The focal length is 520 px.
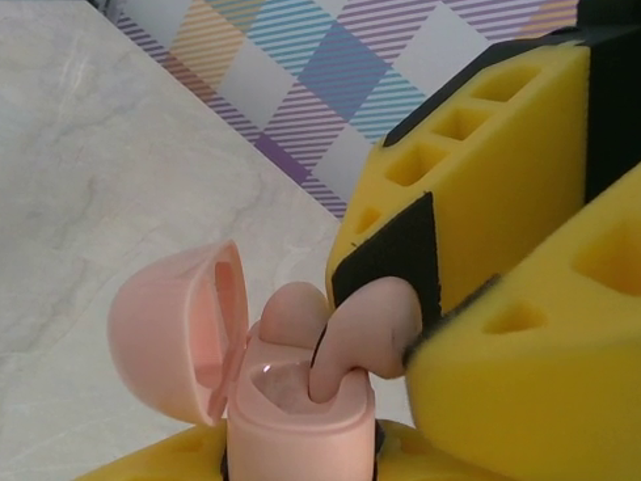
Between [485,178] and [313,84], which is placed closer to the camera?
[485,178]

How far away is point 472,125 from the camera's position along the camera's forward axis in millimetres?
98

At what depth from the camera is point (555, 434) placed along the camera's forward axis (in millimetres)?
57

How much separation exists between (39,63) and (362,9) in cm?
36.1

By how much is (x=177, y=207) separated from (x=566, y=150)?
425mm

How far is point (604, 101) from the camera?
98 millimetres

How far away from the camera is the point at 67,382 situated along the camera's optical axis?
1.009ft

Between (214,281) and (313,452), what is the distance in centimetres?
3.2

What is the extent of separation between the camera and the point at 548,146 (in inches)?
3.73

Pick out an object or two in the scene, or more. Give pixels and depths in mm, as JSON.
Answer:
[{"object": "pink earbud", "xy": [365, 329], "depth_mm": 72}, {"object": "pink charging case", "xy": [294, 459], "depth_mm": 60}]

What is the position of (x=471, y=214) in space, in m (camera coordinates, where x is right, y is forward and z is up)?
(0.026, 0.090, 0.004)

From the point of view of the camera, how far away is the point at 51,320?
12.96 inches

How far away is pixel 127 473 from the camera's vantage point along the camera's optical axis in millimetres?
69

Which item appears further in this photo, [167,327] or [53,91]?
[53,91]

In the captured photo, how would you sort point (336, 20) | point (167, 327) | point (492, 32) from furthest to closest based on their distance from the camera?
point (336, 20), point (492, 32), point (167, 327)

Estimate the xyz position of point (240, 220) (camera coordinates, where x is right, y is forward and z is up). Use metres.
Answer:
(-0.082, 0.524, 0.020)

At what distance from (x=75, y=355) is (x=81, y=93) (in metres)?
0.31

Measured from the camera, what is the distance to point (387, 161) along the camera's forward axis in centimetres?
9.8
